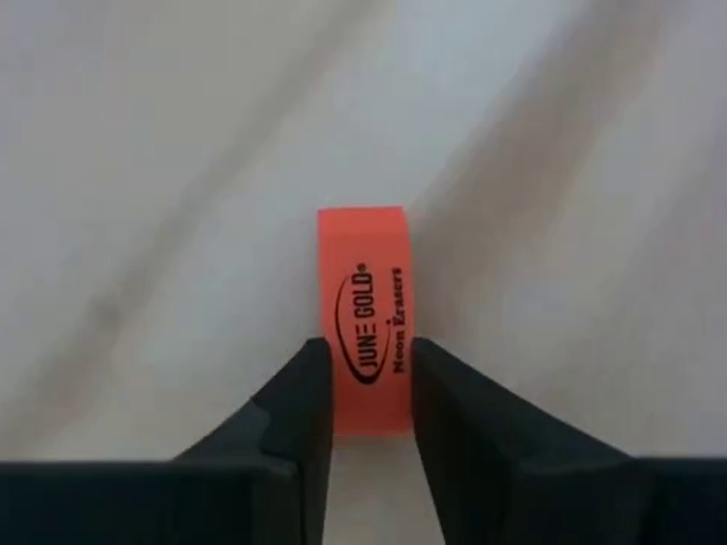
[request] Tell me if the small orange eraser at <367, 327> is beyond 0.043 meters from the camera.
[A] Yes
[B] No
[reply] A
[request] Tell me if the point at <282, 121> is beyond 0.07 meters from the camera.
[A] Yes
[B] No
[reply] A
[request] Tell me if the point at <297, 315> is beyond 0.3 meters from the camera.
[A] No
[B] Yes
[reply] A
